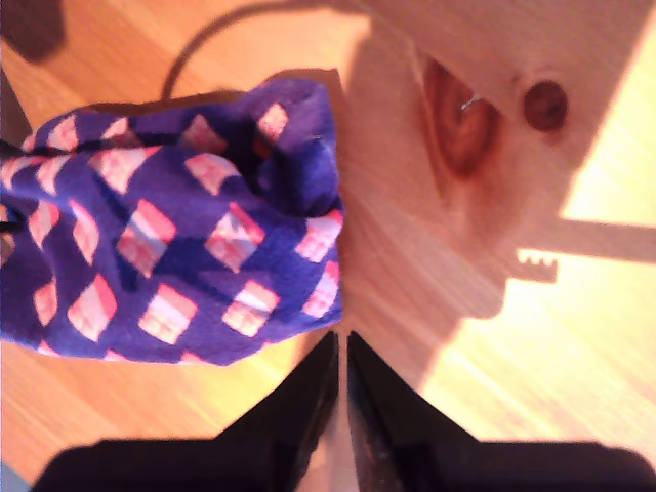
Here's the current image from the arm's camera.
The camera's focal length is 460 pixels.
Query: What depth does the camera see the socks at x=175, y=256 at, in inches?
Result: 6.0 in
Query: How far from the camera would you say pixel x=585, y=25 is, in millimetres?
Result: 139 mm
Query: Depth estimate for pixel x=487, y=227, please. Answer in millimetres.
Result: 168 mm
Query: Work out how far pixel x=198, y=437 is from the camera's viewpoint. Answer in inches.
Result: 9.0 in
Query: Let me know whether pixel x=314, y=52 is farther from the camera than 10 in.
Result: no
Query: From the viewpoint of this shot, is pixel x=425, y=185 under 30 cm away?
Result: yes
